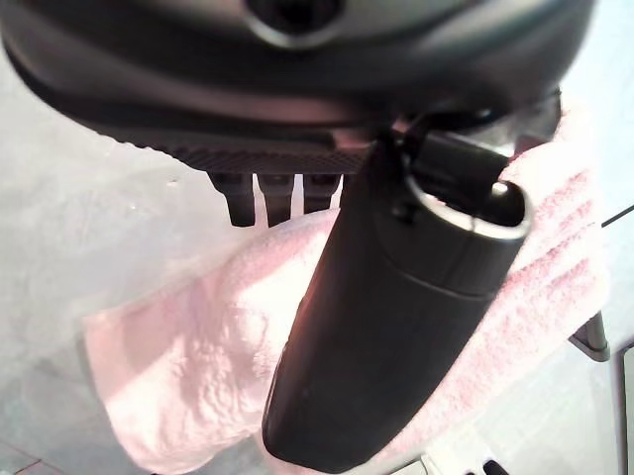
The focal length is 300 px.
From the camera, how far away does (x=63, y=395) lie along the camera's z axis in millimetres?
256

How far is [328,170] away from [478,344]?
190 millimetres

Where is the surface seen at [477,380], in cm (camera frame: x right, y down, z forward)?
(11.7, 9.8, 21.9)

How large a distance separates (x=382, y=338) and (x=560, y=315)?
20.2 cm

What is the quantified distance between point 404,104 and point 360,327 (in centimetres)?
4.5

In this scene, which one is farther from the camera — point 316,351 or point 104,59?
point 316,351

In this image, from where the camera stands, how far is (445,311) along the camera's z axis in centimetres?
6.2

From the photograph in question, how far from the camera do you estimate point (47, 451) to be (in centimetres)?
27.8

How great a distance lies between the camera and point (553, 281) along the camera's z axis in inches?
7.69

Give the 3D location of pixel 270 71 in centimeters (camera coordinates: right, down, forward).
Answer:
(-0.7, -2.6, 4.5)

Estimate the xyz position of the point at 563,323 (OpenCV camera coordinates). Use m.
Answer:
(0.165, 0.051, 0.202)

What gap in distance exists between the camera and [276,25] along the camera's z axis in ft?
0.133

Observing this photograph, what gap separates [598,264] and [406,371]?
205 mm

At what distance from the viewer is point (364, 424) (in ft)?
0.271

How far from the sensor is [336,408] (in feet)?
0.261

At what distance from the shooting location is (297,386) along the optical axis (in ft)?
0.262

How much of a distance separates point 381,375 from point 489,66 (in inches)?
2.56

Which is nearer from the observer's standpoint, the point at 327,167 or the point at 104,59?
the point at 104,59

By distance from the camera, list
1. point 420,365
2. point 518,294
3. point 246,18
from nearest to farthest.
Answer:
point 246,18, point 420,365, point 518,294

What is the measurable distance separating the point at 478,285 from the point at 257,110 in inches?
2.09

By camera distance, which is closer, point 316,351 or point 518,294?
point 316,351

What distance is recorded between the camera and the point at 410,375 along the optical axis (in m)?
0.072

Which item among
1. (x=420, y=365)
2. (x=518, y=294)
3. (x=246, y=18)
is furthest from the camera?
(x=518, y=294)
